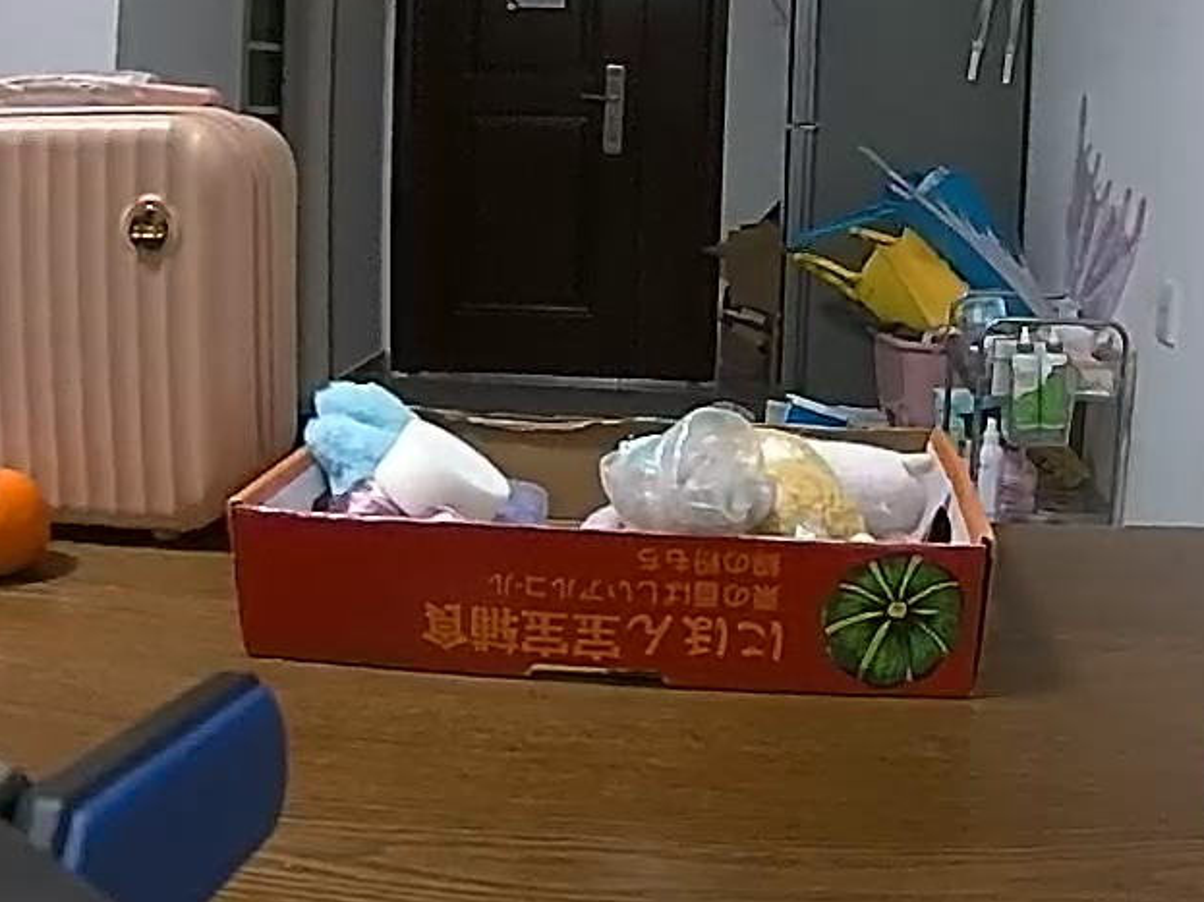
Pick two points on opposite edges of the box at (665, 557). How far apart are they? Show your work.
Real size ≈ 32.4 cm
Opposite edges: (231, 545), (990, 567)
Size in pixels = √((990 - 231)² + (567 - 545)²) = 759 px
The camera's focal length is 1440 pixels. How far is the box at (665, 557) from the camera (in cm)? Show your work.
Depth = focal length · real size / size in pixels = 1440 · 32.4 / 759 = 61.5 cm
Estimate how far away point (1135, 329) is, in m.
2.30
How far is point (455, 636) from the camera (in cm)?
59.6
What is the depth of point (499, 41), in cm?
493.9
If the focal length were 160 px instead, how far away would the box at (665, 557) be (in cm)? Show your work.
Depth = focal length · real size / size in pixels = 160 · 32.4 / 759 = 6.8 cm
